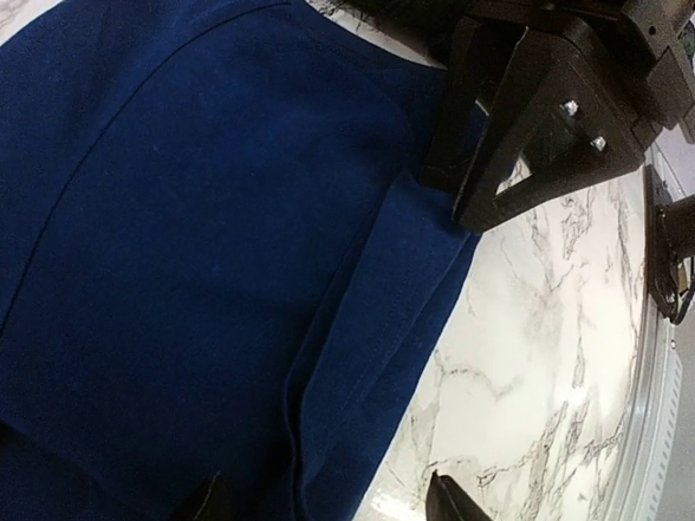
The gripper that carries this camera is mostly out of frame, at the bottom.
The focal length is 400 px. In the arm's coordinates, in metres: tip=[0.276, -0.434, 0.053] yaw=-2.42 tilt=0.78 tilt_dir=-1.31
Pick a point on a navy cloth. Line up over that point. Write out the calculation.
Navy cloth: pixel (202, 268)
Where the gripper would land: (292, 477)
Gap right in the image ≈ -0.030 m
Gap up in the image ≈ 0.067 m
Image right, in the arm's axes = (cos(yaw), sin(yaw)) = (cos(-2.42), sin(-2.42)) = (-0.751, -0.661)
Image up, in the arm's axes = (-sin(yaw), cos(yaw)) = (0.661, -0.751)
Move = gap right · image right + gap up · image up = -0.030 · (-0.751, -0.661) + 0.067 · (0.661, -0.751) = (0.067, -0.030) m
Goal = tip + move = (0.276, -0.434) + (0.067, -0.030) = (0.343, -0.464) m
Length of the move = √(0.067² + (-0.030)²) = 0.073 m
Already lined up (within 0.02 m)? 0.073 ≥ 0.02, so no
